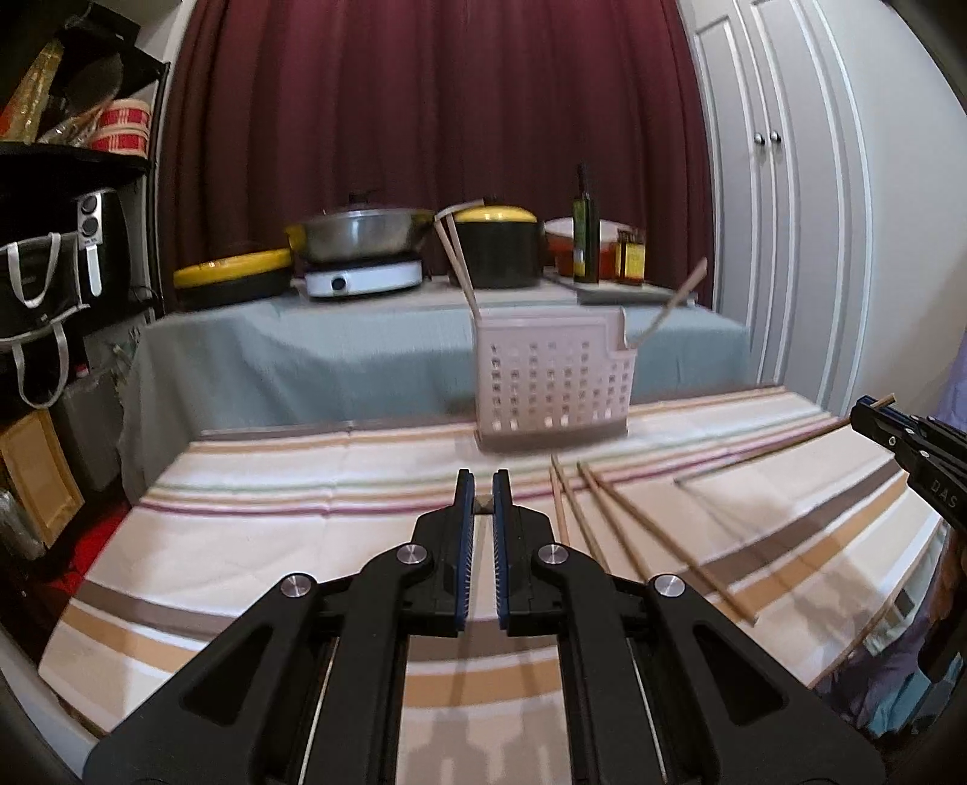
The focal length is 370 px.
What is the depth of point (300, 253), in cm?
64.6
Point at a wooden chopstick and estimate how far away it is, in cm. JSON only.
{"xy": [669, 543], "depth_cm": 26.1}
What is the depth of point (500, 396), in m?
0.396
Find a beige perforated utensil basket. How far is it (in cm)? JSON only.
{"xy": [555, 372], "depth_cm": 39.0}
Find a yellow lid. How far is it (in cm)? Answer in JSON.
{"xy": [491, 211], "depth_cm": 70.8}
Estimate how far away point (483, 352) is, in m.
0.376
